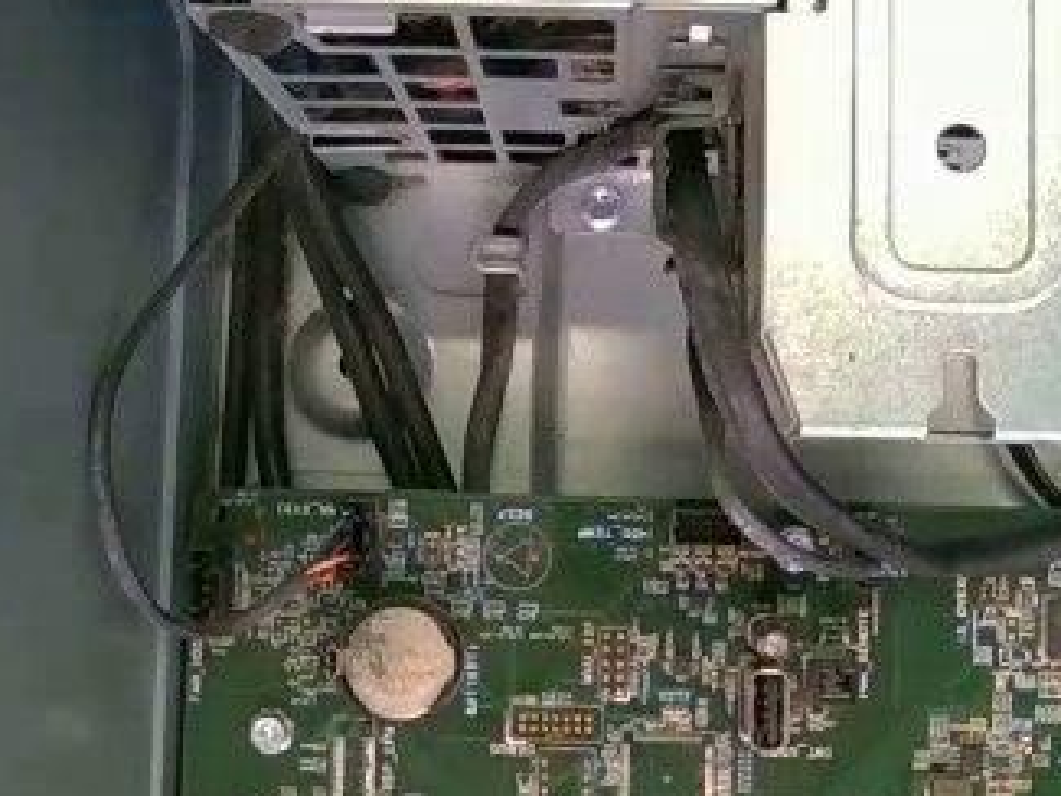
If the coin battery near x=403, y=654 were spun around to face directly toward the metal drive cage, which side of the picture would it be facing, left or right?
Answer:
Right.
Laying a cloth over one half of the frame, left or right, which half leaves the metal drive cage uncovered?
Answer:
Left.
Would the metal drive cage need a longer hook than the coin battery near x=403, y=654 to pull it in to the camera?
Answer:
No.
A laser rangefinder at the camera fires one pulse that strikes both the metal drive cage and the coin battery near x=403, y=654. Does the reflection off the metal drive cage come back later?
Answer:
No.
